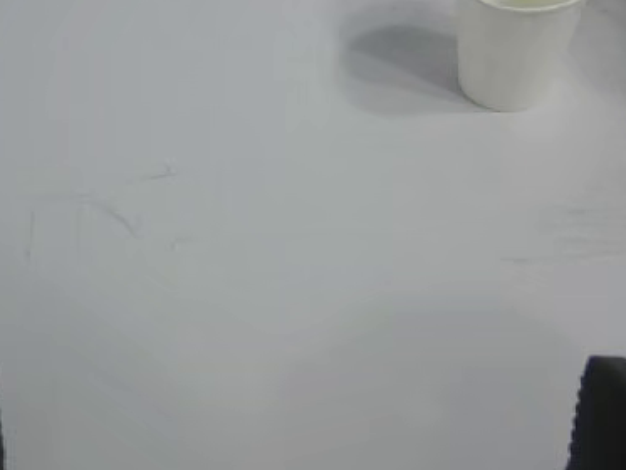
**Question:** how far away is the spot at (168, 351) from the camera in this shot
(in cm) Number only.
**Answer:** 41

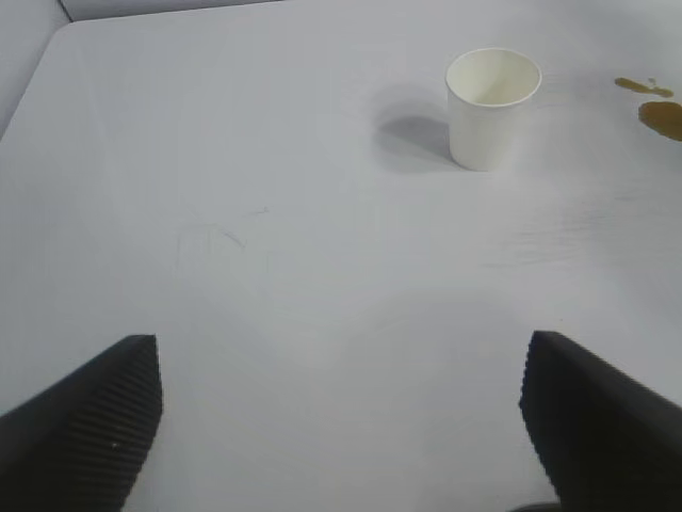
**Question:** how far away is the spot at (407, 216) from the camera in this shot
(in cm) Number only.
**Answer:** 46

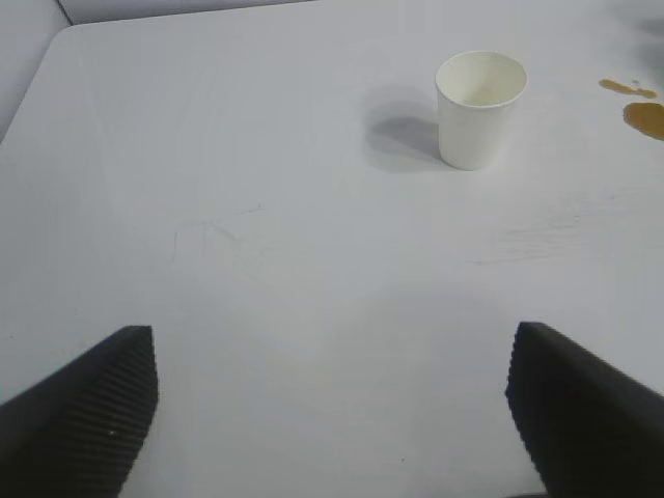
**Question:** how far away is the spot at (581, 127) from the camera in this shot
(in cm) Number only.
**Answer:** 51

